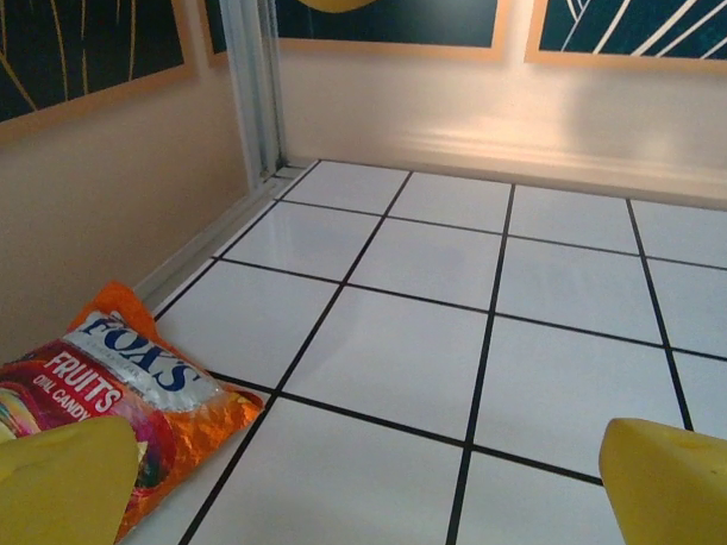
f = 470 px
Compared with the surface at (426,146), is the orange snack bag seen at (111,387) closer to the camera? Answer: yes
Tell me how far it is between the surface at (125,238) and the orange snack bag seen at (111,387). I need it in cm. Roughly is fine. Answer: Approximately 20 centimeters.
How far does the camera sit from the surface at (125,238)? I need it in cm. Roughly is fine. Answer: 37 centimeters, roughly.
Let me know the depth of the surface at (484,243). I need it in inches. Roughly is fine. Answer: 14 inches from the camera.
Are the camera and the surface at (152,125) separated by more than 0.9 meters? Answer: no
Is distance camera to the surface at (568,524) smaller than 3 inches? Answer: no
